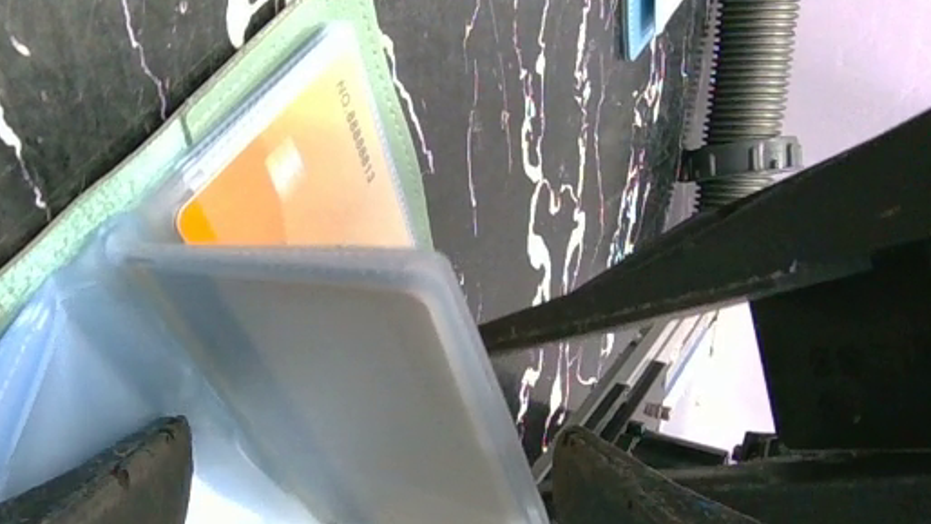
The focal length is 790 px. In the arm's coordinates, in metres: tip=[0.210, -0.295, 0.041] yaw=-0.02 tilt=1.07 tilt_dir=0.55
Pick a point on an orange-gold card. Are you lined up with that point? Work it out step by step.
Orange-gold card: pixel (303, 193)
Spot straight below the gripper: (364, 439)
Offset right in the image ≈ 0.013 m, ignoring height (the point only appears left of the landing spot because of the viewpoint)
Offset up in the image ≈ 0.042 m
Image right, in the arm's axes = (cos(yaw), sin(yaw)) = (cos(-0.02), sin(-0.02)) = (1.000, -0.020)
Image up, in the arm's axes = (-sin(yaw), cos(yaw)) = (0.020, 1.000)
Move = offset right × image right + offset up × image up = 0.013 × (1.000, -0.020) + 0.042 × (0.020, 1.000) = (0.014, 0.042) m
New position = tip + move = (0.210, -0.295) + (0.014, 0.042) = (0.224, -0.253) m
Length of the move = √(0.014² + 0.042²) = 0.044 m
Lined up (within 0.02 m)? 0.044 ≥ 0.02, so no
